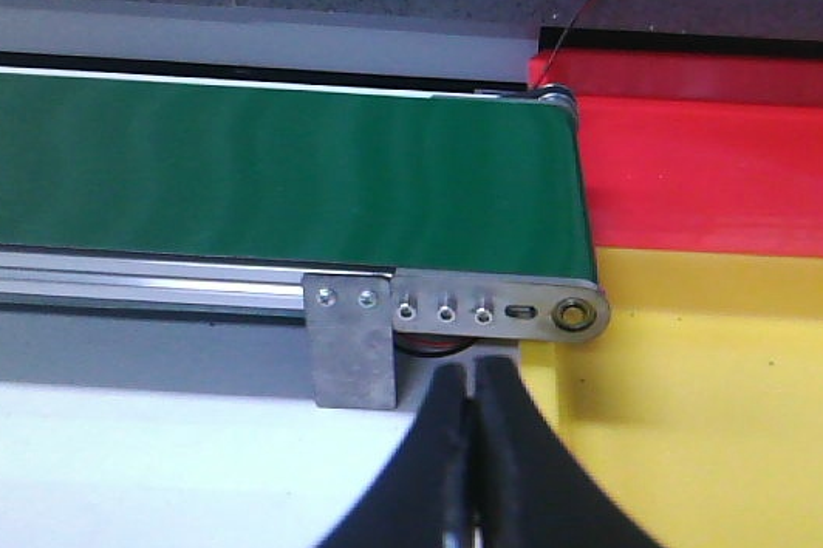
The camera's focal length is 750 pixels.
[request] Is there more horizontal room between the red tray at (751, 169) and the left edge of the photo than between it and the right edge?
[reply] Yes.
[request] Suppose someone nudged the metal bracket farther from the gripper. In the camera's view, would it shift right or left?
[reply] Left.
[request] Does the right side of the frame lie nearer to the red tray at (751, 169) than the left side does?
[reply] Yes.
